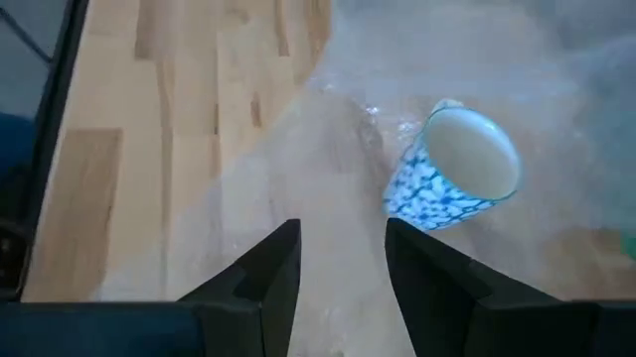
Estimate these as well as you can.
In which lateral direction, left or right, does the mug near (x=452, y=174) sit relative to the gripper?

right

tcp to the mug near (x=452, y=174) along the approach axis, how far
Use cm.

~13.7 cm

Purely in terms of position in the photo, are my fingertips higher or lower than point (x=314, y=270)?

higher

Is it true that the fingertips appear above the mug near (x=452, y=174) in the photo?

no

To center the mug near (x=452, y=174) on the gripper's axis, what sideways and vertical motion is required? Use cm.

9.4 cm to the right, 2.7 cm down

